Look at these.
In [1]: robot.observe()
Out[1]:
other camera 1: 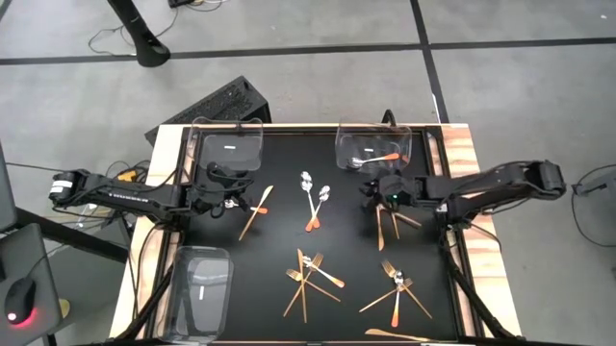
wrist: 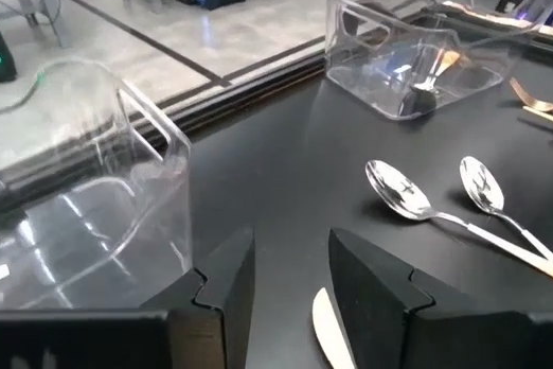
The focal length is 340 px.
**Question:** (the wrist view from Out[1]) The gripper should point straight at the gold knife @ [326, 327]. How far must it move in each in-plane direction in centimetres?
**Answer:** right by 3.0 cm, then down by 10.1 cm

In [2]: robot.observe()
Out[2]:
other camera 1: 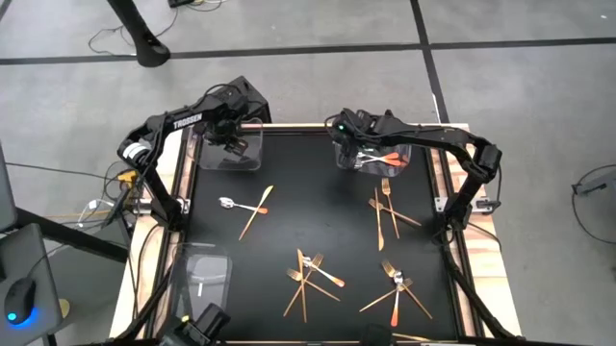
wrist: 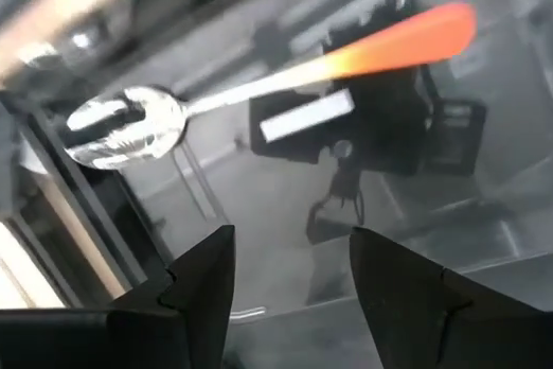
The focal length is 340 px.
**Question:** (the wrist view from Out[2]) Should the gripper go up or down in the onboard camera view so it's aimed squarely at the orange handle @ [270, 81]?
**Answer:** up

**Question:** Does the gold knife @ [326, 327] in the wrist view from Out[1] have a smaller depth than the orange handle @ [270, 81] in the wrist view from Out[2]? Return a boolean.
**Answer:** false

